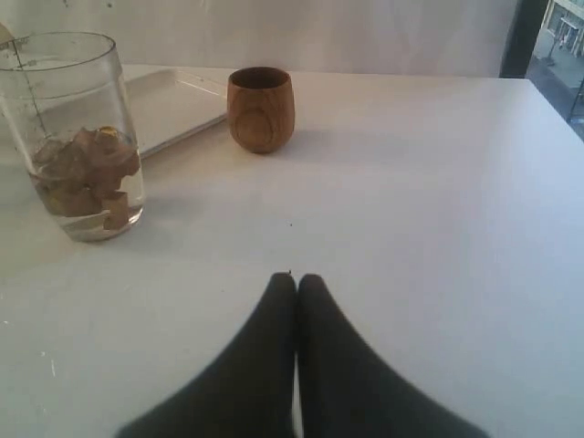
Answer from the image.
[request] How far off is the spot at <321, 140> from whoever took this picture in millimeters?
[reply] 527
[request] Which of the spot at <107, 410> and the wooden cup @ <262, 109> is at the greater distance from the camera?
[reply] wooden cup @ <262, 109>
[request] Which object, the spot at <512, 157> or the spot at <470, 350>, has more distance to the camera?
[reply] spot at <512, 157>
[request] Distance, the spot at <470, 350> to the wooden cup @ <262, 109> in millimeters?
[reply] 295
